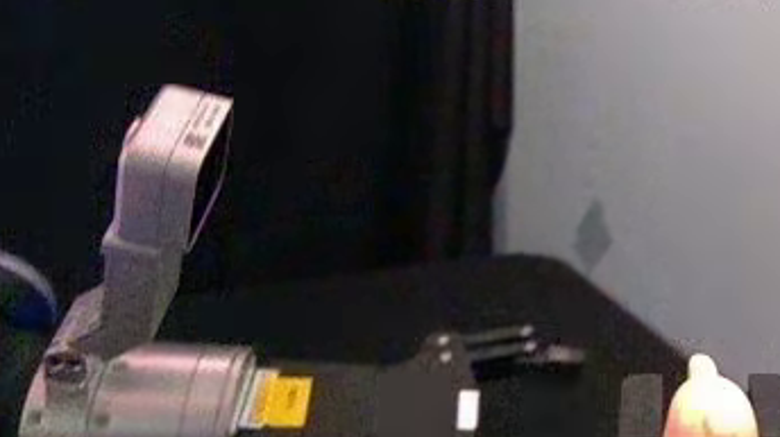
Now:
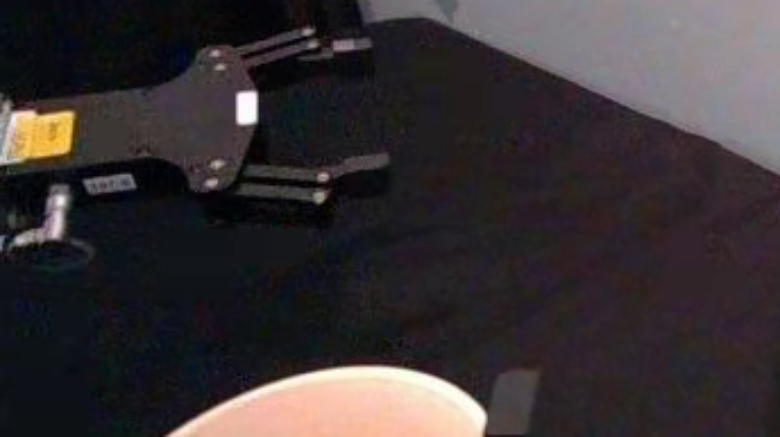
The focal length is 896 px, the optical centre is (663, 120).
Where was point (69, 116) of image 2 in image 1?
[307, 385]
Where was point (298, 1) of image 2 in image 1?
[443, 216]
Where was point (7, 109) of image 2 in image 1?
[254, 365]
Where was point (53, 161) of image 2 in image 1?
[288, 434]
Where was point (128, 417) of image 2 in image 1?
out of view
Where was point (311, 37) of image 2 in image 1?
[528, 338]
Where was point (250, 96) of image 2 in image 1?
[471, 396]
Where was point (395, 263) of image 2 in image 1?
out of view
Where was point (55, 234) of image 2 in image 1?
out of view
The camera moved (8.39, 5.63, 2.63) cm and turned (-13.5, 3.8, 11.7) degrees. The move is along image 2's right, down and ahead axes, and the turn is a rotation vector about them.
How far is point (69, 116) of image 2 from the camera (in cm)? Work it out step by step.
In image 1: (307, 385)
Lens distortion: too large to triangulate
Depth by eye ≈ 36.6 cm
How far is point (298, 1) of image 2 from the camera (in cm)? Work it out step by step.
In image 1: (443, 216)
Lens distortion: small
Corrected for the turn = (443, 216) rotated by (13.5, -3.8, -11.7) degrees = (383, 55)
Parallax in x = 383 - 298 = 85 px
Pixels from centre = 383 - 663 = -280 px
Depth = (focal length * move right - pixels from centre * move ahead) / parallax = (896 * 8.39 - (-280) * 2.63) / 85 = (7517.44 - (-736.4)) / 85 = 8253.84 / 85 = 97.1 cm
